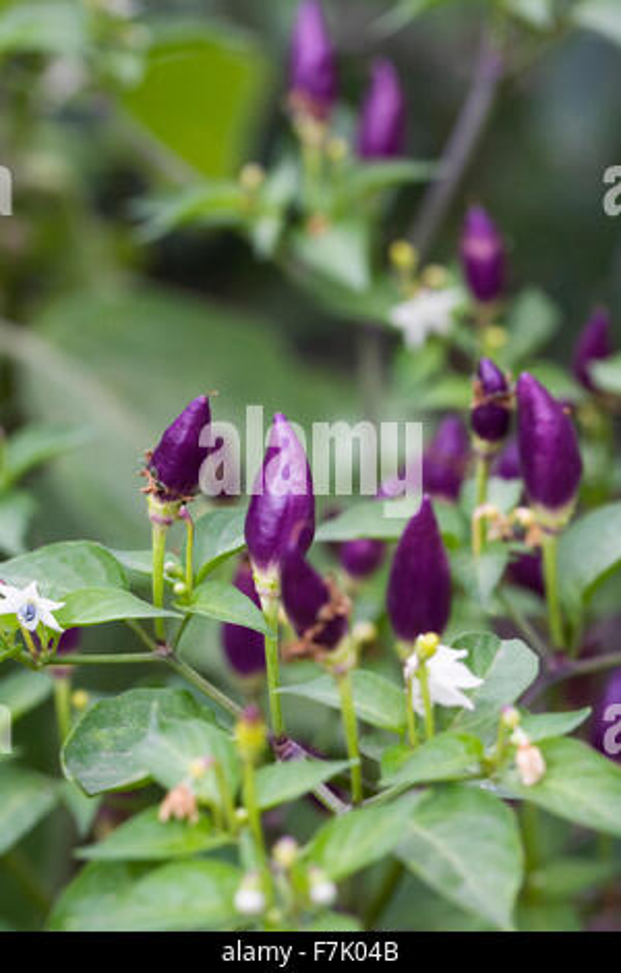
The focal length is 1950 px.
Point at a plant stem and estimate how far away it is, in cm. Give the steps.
Location: (274, 667)
Edges: (270, 597), (276, 735)
Span in the image = sqrt((276 - 270)^2 + (735 - 597)^2) = 138 px
Physical span ≈ 2.3 cm
Distance from the camera = focal length * physical span / span in the image = 1950 * 2.3 / 138 = 32.5 cm
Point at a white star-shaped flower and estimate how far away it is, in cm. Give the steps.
Location: (444, 680)
Edges: (406, 675), (481, 682)
Span in the image = sqrt((481 - 406)^2 + (682 - 675)^2) = 75 px
Physical span ≈ 1.2 cm
Distance from the camera = focal length * physical span / span in the image = 1950 * 1.2 / 75 = 31.2 cm
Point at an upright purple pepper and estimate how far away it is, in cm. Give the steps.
Location: (280, 499)
Edges: (272, 572), (284, 417)
Span in the image = sqrt((284 - 272)^2 + (572 - 417)^2) = 155 px
Physical span ≈ 2.6 cm
Distance from the camera = focal length * physical span / span in the image = 1950 * 2.6 / 155 = 32.7 cm
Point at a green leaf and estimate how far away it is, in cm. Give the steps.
Location: (148, 897)
Edges: (54, 905), (234, 891)
Span in the image = sqrt((234 - 54)^2 + (905 - 891)^2) = 181 px
Physical span ≈ 2.7 cm
Distance from the camera = focal length * physical span / span in the image = 1950 * 2.7 / 181 = 29.1 cm
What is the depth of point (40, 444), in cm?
40.6
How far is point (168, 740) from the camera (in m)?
0.300
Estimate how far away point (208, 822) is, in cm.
30.1
